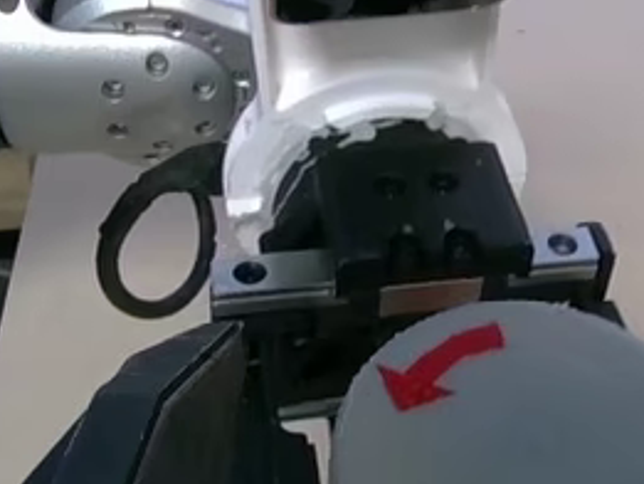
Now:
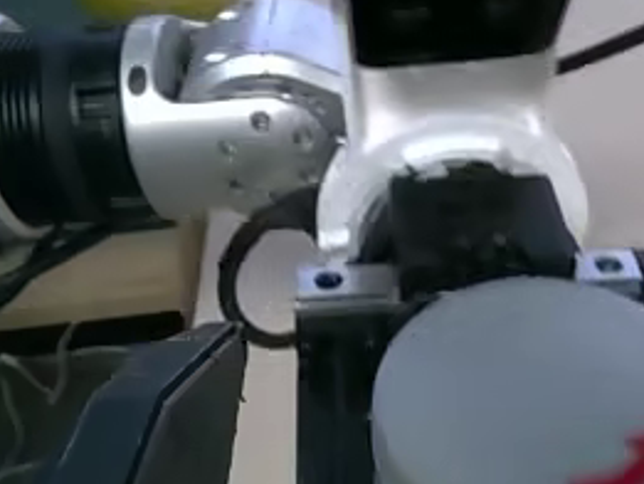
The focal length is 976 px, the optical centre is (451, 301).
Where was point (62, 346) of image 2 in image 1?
out of view
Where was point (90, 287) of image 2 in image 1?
out of view
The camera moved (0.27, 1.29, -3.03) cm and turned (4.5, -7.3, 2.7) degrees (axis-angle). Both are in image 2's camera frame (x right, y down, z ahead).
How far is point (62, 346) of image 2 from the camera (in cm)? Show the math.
Match in image 1: out of view, so can't triangulate
Depth ≈ 116.5 cm
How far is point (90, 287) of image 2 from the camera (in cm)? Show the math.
Match in image 1: out of view, so can't triangulate
Depth ≈ 113.2 cm
